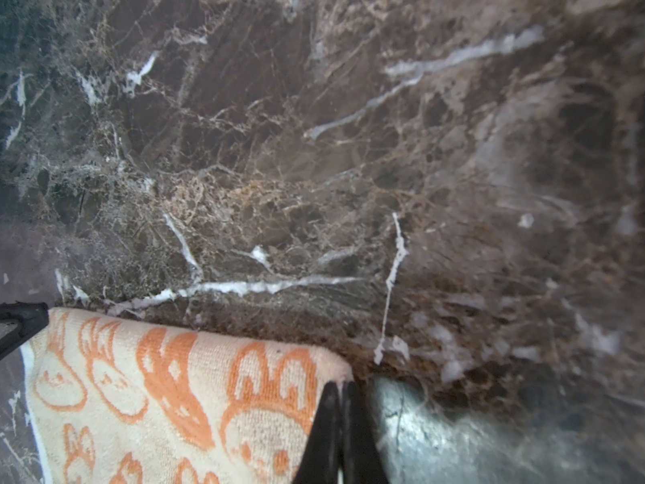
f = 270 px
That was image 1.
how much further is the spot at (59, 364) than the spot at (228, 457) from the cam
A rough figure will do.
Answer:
0.07m.
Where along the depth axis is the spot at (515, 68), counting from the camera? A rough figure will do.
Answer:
The camera is 0.08m from the spot at (515, 68).
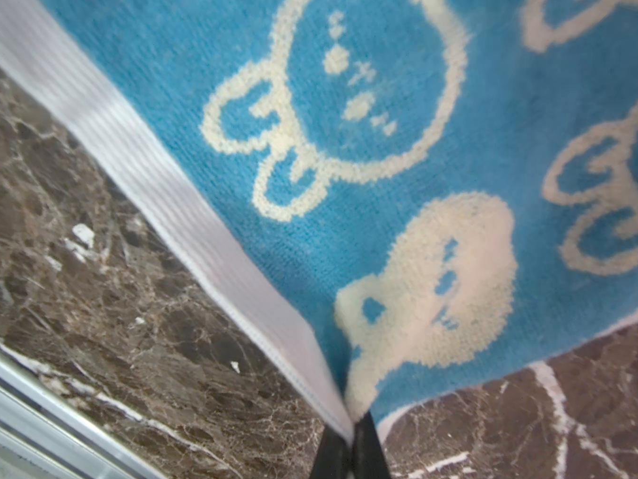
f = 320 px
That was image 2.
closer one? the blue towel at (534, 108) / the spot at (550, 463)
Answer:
The closer one is the blue towel at (534, 108).
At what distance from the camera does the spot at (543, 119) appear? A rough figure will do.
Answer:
Approximately 0.08m.
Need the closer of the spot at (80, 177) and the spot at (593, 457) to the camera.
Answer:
The spot at (80, 177) is closer.
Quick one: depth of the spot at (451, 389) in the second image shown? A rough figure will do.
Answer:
0.14m or so.
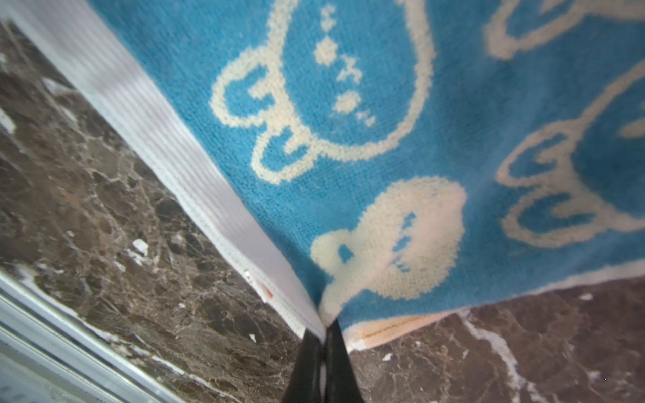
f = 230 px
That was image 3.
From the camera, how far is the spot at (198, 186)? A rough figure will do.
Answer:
Maybe 0.09m.
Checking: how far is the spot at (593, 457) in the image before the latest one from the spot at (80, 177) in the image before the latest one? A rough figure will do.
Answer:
Estimated: 0.26m.
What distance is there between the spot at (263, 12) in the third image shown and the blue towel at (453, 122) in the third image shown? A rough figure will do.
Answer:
It comes to 0.06m.
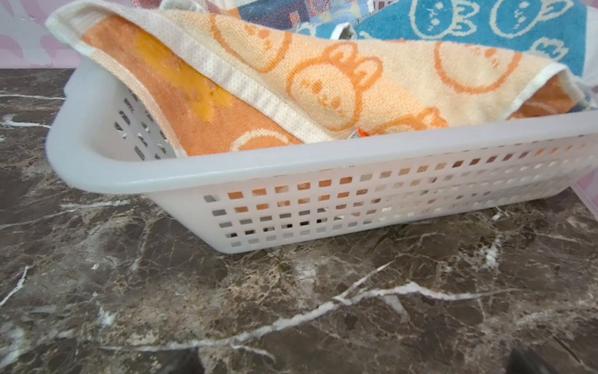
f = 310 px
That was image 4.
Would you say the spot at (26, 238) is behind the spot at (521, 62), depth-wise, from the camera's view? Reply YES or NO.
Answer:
YES
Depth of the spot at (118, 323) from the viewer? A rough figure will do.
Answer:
0.20m or so.
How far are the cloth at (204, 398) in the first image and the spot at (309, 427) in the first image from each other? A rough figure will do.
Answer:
The distance is about 0.06m.
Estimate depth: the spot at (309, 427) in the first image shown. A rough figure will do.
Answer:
Around 0.11m.
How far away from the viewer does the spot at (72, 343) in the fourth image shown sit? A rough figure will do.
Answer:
Roughly 0.19m.
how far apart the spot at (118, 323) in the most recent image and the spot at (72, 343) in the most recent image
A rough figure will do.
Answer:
My estimate is 0.02m.
